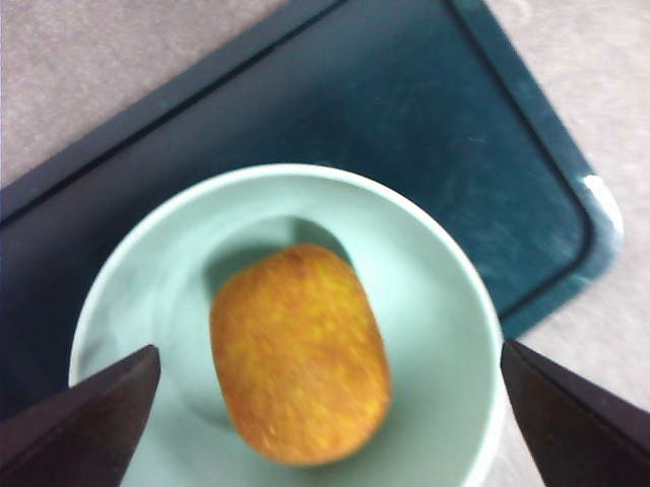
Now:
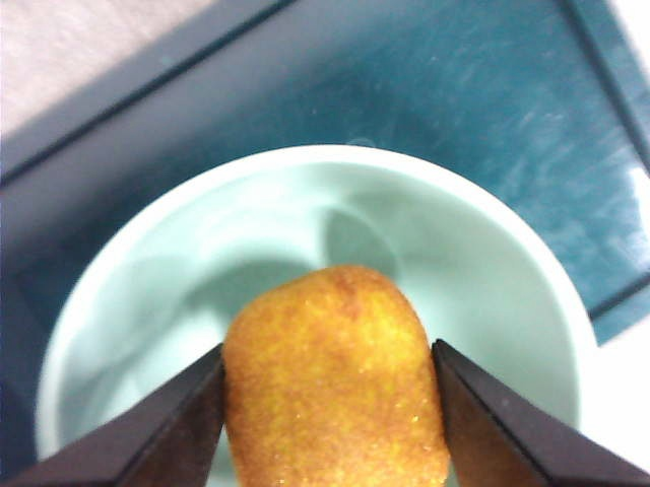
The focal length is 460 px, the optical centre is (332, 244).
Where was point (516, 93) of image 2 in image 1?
[445, 122]
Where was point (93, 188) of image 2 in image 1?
[105, 207]
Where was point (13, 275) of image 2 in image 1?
[38, 280]
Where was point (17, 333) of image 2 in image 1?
[40, 329]
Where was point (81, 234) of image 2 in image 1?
[95, 245]
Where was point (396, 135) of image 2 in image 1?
[350, 158]
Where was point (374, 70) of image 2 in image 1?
[330, 107]
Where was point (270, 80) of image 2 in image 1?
[247, 118]
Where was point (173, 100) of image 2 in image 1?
[169, 136]
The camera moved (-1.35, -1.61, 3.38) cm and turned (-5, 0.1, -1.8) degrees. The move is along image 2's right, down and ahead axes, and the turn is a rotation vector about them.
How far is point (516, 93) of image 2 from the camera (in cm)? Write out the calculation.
In image 1: (445, 122)
Lens distortion: small
Corrected for the turn = (445, 122) rotated by (5, -0.1, 1.8) degrees = (452, 82)
Shift in x = 452 - 516 = -64 px
Pixels from centre = 452 - 332 = 120 px
Depth = (focal length * move right - pixels from centre * move ahead) / shift = (460 * (-1.35) - 120 * 3.38) / (-64) = (-621 - 405.6) / (-64) = -1026.6 / (-64) = 16.0 cm
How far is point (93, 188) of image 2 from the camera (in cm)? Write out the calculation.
In image 1: (105, 207)
Lens distortion: small
Corrected for the turn = (105, 207) rotated by (5, -0.1, 1.8) degrees = (103, 159)
Shift in y = 159 - 188 = -29 px
Pixels from centre = 159 - 244 = -85 px
Depth = (focal length * move down - pixels from centre * move ahead) / shift = (460 * (-1.61) - (-85) * 3.38) / (-29) = (-740.6 - (-287.3)) / (-29) = -453.3 / (-29) = 15.6 cm
